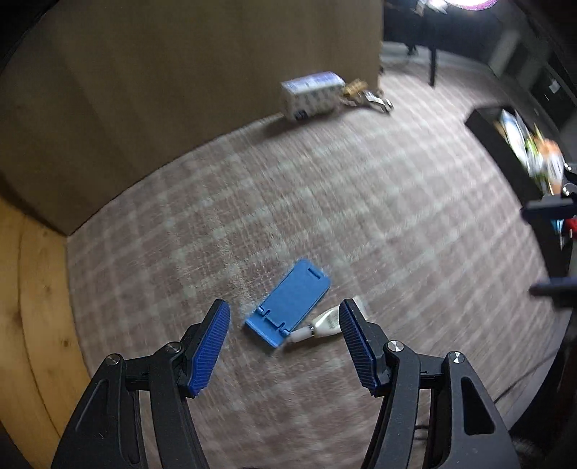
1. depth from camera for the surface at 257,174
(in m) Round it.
0.25
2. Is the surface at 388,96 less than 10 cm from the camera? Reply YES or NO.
NO
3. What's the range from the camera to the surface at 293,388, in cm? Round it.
18
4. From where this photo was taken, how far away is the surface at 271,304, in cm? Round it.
20
